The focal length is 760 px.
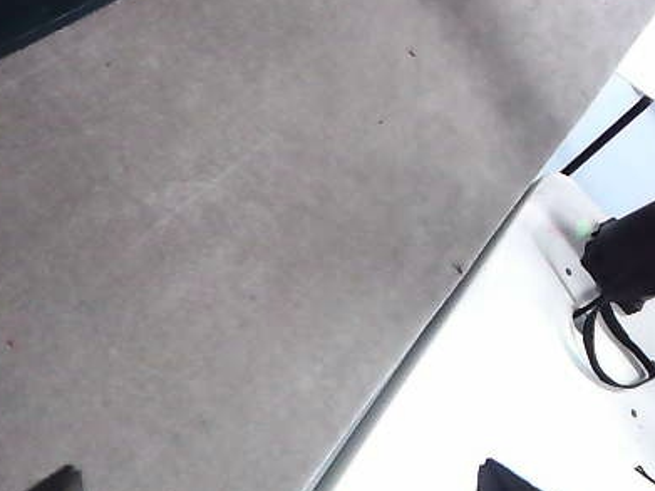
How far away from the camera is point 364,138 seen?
491 millimetres

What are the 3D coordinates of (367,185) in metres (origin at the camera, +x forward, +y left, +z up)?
(0.477, -0.025, 0.037)

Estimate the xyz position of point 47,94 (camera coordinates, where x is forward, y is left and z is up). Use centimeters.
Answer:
(37.8, 13.9, 7.5)

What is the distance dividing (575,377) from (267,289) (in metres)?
0.232

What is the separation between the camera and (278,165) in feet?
1.453

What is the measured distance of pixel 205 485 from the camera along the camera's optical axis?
34.2 centimetres

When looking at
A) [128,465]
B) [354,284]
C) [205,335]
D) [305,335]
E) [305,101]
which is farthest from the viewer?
[305,101]

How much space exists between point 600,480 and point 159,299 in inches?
12.09

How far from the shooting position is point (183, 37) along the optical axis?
440 mm

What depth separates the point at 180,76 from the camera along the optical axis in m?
0.428

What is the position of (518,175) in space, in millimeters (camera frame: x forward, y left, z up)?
(564, -137, 50)

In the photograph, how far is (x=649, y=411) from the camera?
1.769 feet

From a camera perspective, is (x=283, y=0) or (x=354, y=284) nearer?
(x=354, y=284)

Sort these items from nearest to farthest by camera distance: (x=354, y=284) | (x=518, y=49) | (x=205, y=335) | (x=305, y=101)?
(x=205, y=335)
(x=354, y=284)
(x=305, y=101)
(x=518, y=49)

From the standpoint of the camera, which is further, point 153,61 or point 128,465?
point 153,61

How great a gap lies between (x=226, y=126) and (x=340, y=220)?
0.086 meters

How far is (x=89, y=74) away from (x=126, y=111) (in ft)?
0.085

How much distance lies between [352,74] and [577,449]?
0.280 meters

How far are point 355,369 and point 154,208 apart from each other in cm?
13.9

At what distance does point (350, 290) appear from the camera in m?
0.436

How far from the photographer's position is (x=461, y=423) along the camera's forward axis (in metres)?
0.442

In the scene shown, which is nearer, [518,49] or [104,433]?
[104,433]

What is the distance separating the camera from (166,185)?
0.395 meters
